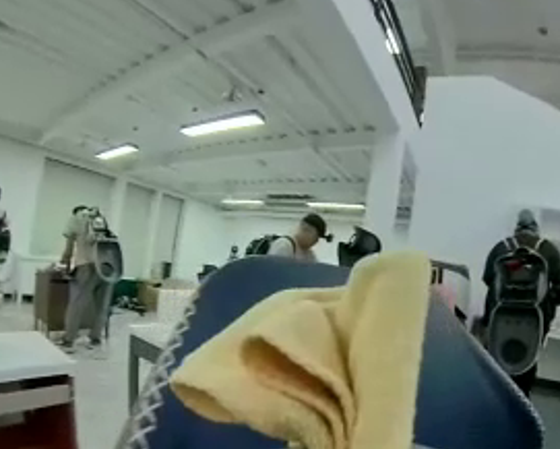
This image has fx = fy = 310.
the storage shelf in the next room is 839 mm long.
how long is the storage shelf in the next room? the storage shelf in the next room is 839 mm long.
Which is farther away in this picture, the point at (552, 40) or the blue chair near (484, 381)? From the camera's viewpoint, the farther of the point at (552, 40) and the blue chair near (484, 381) is the point at (552, 40).
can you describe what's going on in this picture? it's a big white room with long ceiling lights, and a few people wearing backpacks are standing around in it. up close there's a folded yellow cloth resting on something dark blue with pale stitching along its edge.
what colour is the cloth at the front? pale yellow
